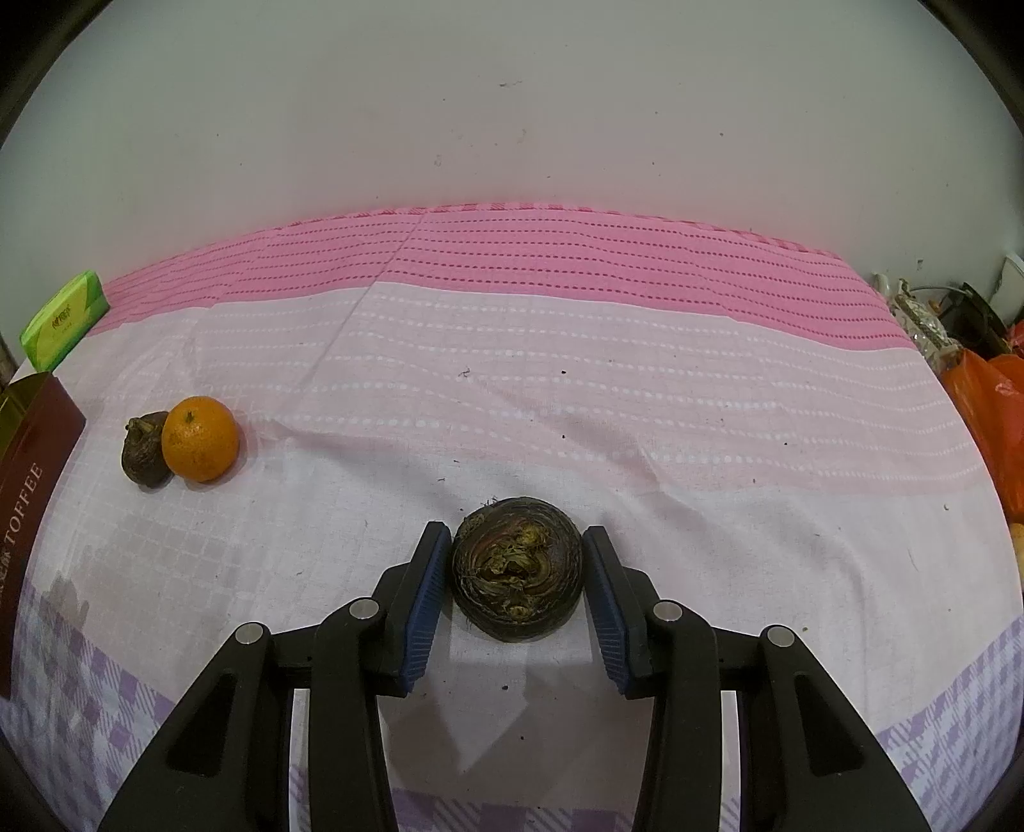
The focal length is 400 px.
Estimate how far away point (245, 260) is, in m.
0.277
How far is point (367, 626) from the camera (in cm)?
6.9
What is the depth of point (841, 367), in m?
0.201
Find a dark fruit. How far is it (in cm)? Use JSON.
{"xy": [517, 553], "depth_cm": 9.8}
